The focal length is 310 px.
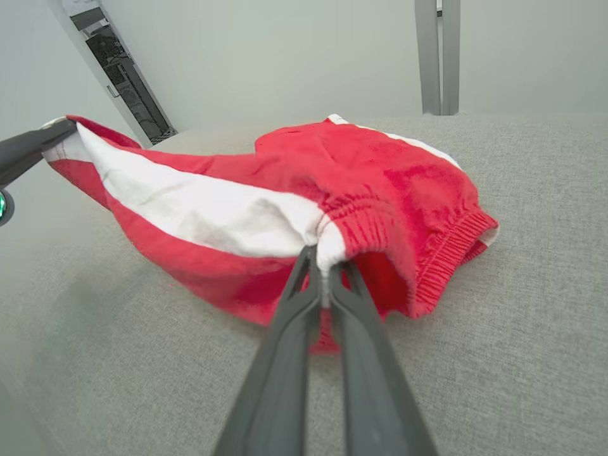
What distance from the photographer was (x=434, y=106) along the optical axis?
26.13 inches

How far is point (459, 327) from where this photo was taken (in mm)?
178

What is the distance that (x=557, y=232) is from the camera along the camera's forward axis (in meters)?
0.202

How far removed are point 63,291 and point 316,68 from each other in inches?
26.66

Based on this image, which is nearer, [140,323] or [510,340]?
[510,340]

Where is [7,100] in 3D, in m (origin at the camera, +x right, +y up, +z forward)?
(-0.716, 0.309, 0.741)

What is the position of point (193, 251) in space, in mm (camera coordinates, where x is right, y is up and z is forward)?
(-55, -12, 158)

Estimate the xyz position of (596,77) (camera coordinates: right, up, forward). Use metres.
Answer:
(0.487, 0.251, 0.483)

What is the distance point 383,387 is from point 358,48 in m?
0.747

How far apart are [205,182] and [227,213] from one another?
43mm

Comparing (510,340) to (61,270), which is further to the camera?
(61,270)

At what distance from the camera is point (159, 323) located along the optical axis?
0.258m

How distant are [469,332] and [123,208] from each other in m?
0.221

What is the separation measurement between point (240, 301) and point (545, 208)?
22.3 centimetres

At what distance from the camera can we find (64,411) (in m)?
0.243

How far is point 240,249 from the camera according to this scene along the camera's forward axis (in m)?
0.134

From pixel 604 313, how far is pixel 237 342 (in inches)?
8.68

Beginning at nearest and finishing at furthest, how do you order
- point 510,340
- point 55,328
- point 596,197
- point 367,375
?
point 367,375, point 510,340, point 596,197, point 55,328

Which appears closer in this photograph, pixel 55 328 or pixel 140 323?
pixel 140 323

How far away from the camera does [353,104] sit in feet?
2.503

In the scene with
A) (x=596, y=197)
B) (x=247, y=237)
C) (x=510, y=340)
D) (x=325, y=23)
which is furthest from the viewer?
(x=325, y=23)

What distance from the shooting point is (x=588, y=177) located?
0.761ft

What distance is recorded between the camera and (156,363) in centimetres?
23.5
